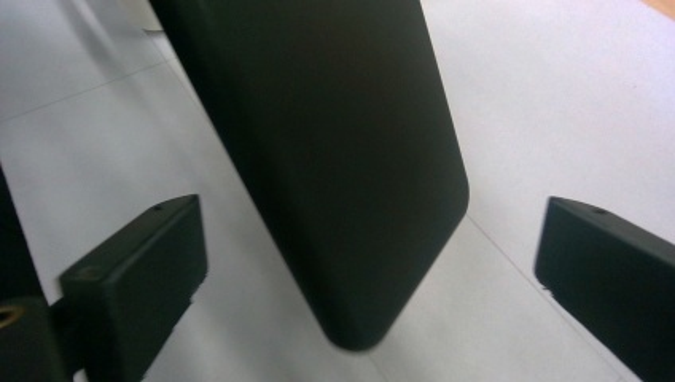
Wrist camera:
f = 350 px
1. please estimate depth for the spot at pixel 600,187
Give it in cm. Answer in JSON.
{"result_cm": 22}
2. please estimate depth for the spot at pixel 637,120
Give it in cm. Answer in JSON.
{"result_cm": 25}
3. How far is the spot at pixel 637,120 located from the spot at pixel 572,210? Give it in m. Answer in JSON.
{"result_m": 0.24}
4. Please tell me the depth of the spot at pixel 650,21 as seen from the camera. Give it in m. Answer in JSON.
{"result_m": 0.31}
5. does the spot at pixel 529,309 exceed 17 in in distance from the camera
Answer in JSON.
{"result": false}
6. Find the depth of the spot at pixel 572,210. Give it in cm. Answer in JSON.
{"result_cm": 8}
